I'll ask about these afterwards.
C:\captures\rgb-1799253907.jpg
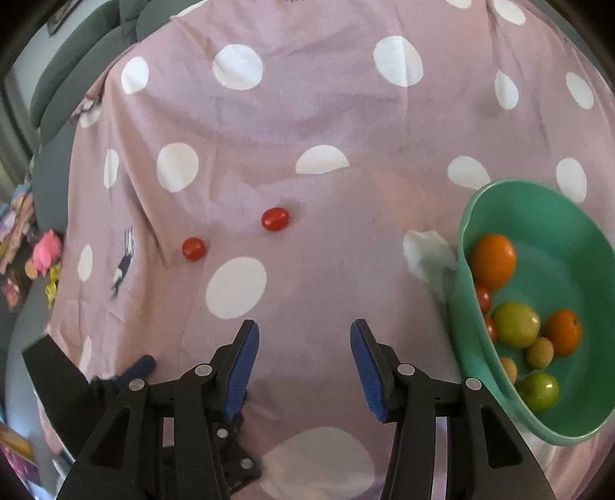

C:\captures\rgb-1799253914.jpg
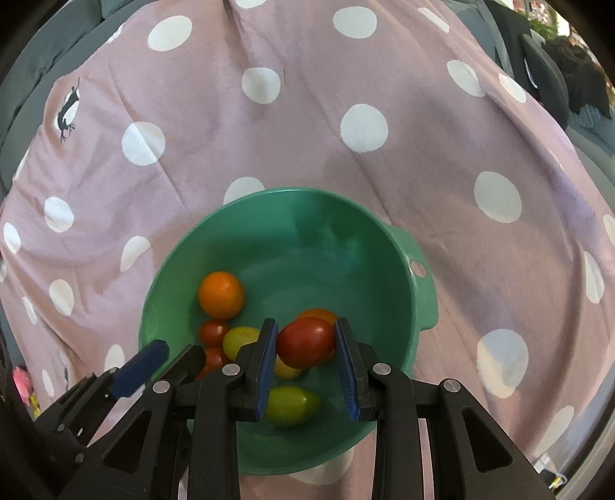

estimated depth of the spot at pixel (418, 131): 24.3 centimeters
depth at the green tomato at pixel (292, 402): 14.5 centimeters
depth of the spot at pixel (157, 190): 29.4 centimeters
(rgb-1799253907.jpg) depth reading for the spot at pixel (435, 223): 19.7 centimeters
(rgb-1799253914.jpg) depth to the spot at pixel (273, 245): 22.6 centimeters
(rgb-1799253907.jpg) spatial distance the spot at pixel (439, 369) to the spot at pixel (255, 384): 13.2 centimeters
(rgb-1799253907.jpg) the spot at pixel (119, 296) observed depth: 21.0 centimeters
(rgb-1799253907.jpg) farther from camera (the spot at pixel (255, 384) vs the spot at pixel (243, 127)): the spot at pixel (243, 127)
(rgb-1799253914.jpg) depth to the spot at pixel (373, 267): 17.3 centimeters
